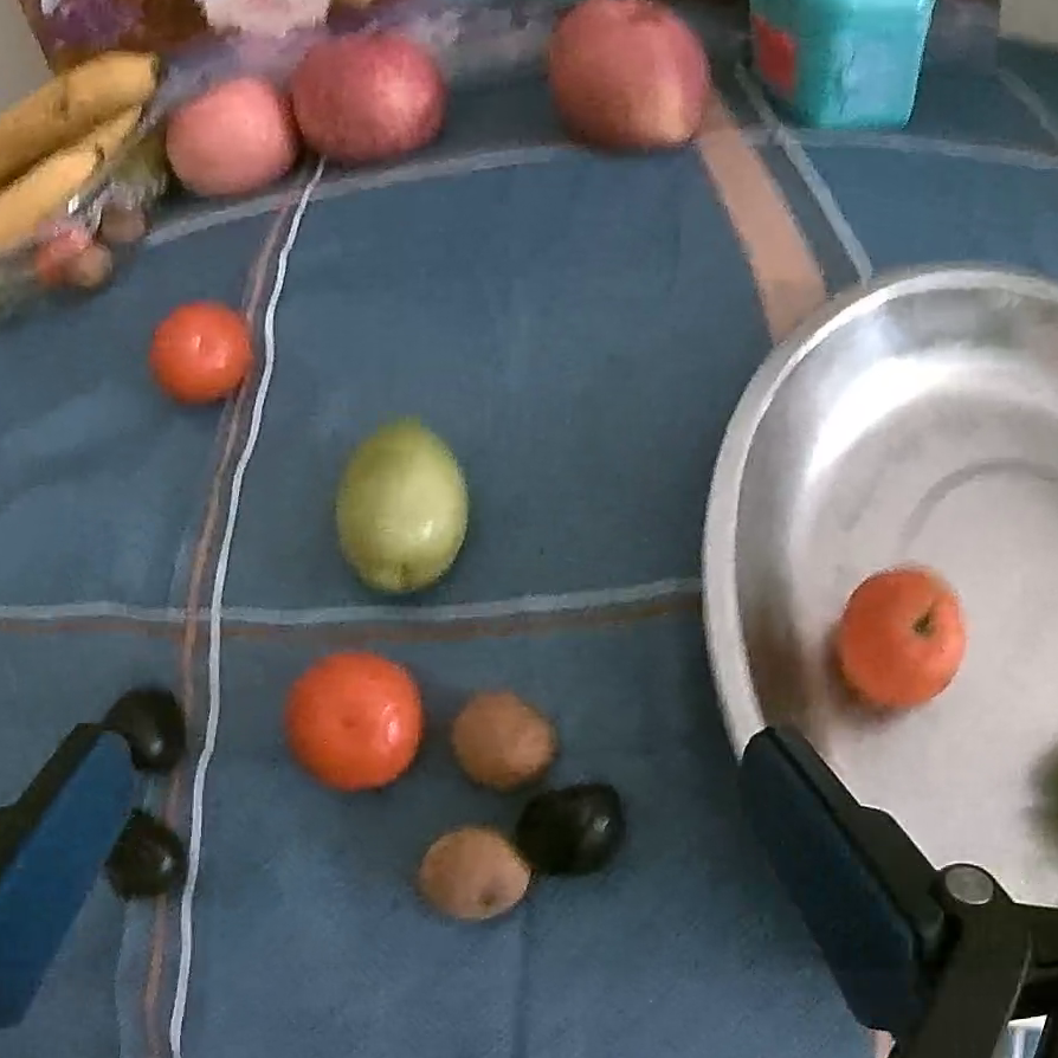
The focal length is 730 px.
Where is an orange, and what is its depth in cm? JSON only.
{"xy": [352, 716], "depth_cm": 17.1}
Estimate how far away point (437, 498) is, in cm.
19.5
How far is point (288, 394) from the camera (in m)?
0.263
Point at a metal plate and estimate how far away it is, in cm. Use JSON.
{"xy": [989, 428], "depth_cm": 18.7}
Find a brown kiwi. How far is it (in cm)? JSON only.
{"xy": [470, 877], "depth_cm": 15.5}
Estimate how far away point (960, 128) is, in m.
0.259
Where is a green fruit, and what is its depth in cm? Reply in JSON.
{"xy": [405, 486], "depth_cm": 19.5}
